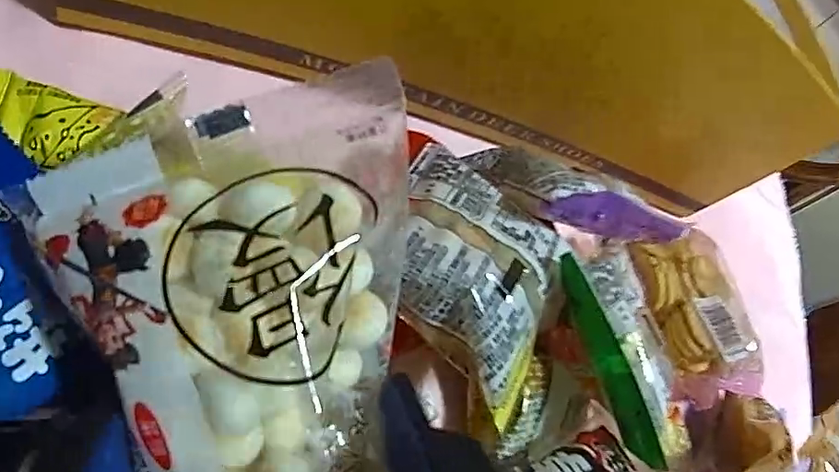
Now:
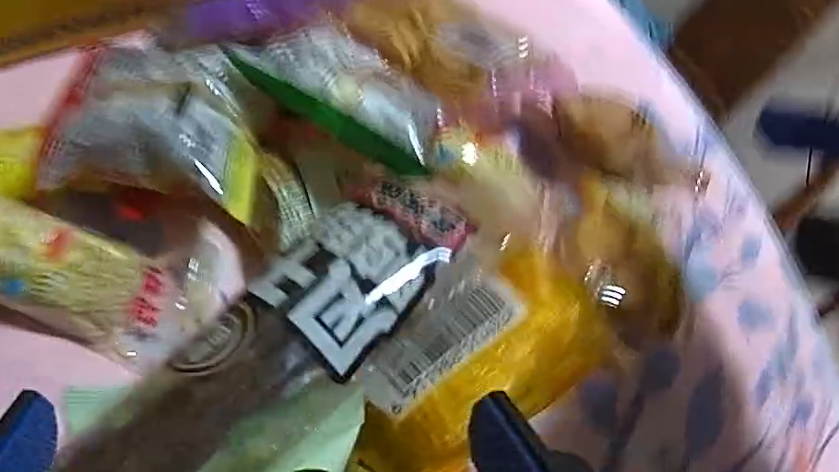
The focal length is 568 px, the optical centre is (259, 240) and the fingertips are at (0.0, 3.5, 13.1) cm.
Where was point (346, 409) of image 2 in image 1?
out of view
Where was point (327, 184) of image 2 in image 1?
[560, 408]
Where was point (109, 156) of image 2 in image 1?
[414, 294]
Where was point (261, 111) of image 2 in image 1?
[550, 310]
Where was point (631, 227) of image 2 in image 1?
out of view
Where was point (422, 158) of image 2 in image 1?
[665, 448]
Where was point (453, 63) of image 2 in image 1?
[700, 335]
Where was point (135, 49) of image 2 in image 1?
[473, 180]
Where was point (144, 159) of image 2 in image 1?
[444, 314]
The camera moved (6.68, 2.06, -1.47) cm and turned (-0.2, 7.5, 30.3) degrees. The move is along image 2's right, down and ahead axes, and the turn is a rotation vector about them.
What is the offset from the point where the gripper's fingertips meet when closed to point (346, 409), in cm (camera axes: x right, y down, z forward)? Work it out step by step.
Match in image 1: out of view, so can't triangulate
Estimated depth ~ 14.6 cm
Right of the camera ~ 2.4 cm
Down from the camera ~ 4.5 cm
Offset = (right, down, depth) - fingertips = (2.4, 4.5, 14.6) - (0.0, 3.5, 13.1) = (2.4, 1.0, 1.5) cm
If I closed now, would that point be between the fingertips? maybe
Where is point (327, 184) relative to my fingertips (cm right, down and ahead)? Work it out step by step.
Match in image 1: (560, 408)
Lens distortion: too large to triangulate
Estimated depth ~ 18.1 cm
Right of the camera = (x - centre x) * depth / focal length = (327 - 259) * 18.1 / 568 = 2.2 cm
Down from the camera = (y - centre y) * depth / focal length = (184 - 240) * 18.1 / 568 = -1.8 cm
Offset = (right, down, depth) - fingertips = (2.2, -1.8, 18.1) - (0.0, 3.5, 13.1) = (2.2, -5.3, 5.0) cm
If I closed now, would that point be between the fingertips? no
